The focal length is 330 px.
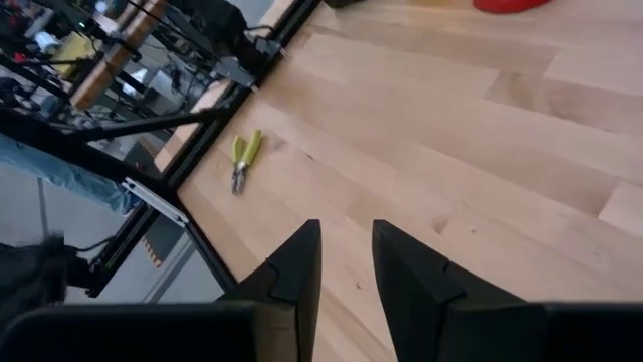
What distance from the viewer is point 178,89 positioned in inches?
107.43

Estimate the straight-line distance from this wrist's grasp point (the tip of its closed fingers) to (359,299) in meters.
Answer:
0.33

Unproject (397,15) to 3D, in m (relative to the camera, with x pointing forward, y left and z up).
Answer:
(0.601, -0.144, 0.302)

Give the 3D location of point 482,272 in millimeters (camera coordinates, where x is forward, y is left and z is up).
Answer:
(348, -175, -100)

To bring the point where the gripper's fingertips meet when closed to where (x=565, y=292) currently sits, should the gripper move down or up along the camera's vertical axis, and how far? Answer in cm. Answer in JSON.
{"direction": "down", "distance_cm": 8.8}

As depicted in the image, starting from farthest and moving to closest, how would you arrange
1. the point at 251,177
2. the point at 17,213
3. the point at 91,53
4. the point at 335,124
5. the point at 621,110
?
the point at 17,213 > the point at 91,53 > the point at 251,177 > the point at 335,124 > the point at 621,110

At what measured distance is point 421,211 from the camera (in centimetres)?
41.4

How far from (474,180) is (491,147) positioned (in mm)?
48

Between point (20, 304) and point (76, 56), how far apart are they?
6.028ft

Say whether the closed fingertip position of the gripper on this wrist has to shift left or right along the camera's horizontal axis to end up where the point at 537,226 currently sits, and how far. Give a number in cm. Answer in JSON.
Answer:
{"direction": "right", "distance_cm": 21.7}

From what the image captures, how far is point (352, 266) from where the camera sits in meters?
0.43

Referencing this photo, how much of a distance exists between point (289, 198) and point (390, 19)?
15.00 inches

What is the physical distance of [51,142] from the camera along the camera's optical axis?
56.3cm

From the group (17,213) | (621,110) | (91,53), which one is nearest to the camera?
(621,110)

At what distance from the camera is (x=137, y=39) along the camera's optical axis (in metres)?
1.64

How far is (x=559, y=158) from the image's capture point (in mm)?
355

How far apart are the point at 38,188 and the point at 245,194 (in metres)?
4.83

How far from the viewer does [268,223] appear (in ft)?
1.79

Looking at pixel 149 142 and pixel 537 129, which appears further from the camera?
pixel 149 142

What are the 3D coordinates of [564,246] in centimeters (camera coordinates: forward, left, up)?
(31.9, -24.1, -6.7)

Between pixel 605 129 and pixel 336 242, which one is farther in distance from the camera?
pixel 336 242

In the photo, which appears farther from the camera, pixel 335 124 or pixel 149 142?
pixel 149 142

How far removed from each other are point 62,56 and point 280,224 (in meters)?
2.27

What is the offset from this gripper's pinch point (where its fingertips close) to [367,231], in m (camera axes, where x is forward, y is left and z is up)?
(0.333, -0.054, -0.053)

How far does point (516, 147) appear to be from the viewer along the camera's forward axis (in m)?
0.39

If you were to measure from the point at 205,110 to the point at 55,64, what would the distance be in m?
1.72

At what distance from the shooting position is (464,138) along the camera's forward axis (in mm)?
426
